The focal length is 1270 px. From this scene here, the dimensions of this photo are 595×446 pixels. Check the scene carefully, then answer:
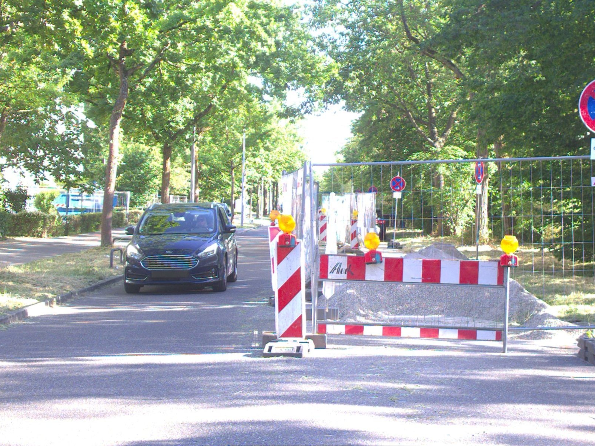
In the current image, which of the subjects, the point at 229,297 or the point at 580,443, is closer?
the point at 580,443

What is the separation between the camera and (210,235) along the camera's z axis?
927 inches

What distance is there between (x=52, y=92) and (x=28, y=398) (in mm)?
31298

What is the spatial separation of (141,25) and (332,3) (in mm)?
27986

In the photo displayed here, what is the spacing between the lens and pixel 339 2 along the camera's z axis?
51769 millimetres

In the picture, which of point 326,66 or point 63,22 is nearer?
point 63,22

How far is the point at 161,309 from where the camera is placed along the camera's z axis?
19562mm

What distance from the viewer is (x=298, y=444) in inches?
320

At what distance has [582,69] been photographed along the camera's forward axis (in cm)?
2477

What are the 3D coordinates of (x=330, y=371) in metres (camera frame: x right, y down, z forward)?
(0.30, 1.37, 11.84)

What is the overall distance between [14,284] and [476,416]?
45.0ft

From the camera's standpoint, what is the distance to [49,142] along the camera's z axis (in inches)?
2126

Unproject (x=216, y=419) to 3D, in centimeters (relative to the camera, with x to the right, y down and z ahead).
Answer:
(-58, 140, 917)

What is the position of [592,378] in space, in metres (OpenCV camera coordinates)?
(2.75, 1.44, 11.87)

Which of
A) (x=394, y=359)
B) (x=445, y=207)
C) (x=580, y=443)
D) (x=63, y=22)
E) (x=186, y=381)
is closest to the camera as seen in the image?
(x=580, y=443)

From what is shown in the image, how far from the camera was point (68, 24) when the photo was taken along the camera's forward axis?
80.3 ft

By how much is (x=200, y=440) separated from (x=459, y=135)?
174ft

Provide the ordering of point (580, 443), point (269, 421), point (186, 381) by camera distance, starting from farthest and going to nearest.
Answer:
1. point (186, 381)
2. point (269, 421)
3. point (580, 443)

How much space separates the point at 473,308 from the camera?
60.0ft

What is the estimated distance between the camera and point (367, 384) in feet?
36.1

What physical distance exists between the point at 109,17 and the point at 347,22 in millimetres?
27530

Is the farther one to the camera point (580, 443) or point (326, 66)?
point (326, 66)

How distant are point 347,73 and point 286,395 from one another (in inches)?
1530
